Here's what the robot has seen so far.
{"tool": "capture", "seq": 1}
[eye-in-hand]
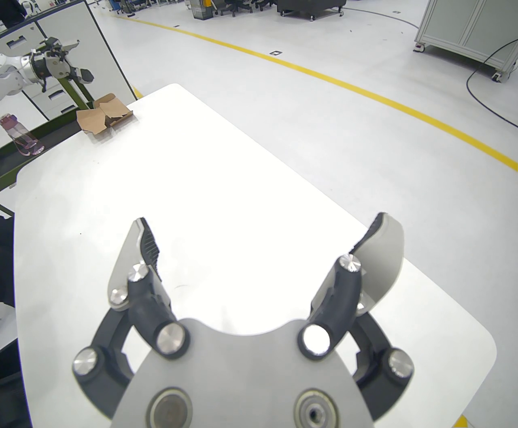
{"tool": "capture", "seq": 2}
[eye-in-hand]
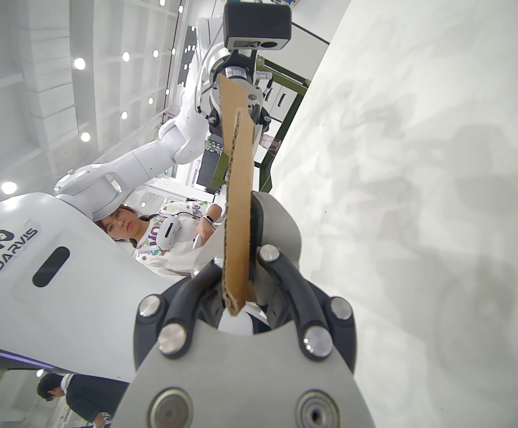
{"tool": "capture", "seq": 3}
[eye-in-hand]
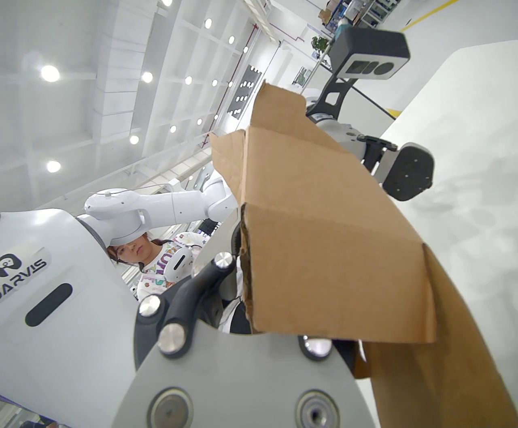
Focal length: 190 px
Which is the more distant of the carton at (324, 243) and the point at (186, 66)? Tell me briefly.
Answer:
The point at (186, 66) is deeper.
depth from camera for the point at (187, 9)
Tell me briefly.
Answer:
Estimated at 3702 millimeters.
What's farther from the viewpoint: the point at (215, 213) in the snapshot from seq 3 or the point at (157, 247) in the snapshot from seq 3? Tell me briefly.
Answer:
The point at (157, 247) in the snapshot from seq 3.
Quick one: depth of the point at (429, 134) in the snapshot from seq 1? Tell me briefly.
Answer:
It's 1260 millimeters away.
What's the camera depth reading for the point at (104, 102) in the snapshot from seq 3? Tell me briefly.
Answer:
I'd estimate 3751 millimeters.
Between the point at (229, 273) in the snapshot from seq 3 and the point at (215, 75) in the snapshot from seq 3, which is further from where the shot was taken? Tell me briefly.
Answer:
The point at (215, 75) in the snapshot from seq 3 is the farther one.
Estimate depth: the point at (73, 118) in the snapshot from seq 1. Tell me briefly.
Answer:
The depth is 915 millimeters.
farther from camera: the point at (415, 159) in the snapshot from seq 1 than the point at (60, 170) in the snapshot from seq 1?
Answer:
yes
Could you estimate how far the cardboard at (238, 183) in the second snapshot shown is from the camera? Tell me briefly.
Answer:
Somewhere near 93 millimeters.
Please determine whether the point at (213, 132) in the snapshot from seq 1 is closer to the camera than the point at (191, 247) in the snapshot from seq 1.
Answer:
no
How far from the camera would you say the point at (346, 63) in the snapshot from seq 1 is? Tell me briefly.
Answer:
I'd estimate 1800 millimeters.
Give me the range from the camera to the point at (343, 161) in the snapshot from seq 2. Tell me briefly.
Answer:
Close to 312 millimeters.
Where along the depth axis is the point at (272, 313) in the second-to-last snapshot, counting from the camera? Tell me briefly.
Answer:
Somewhere near 83 millimeters.
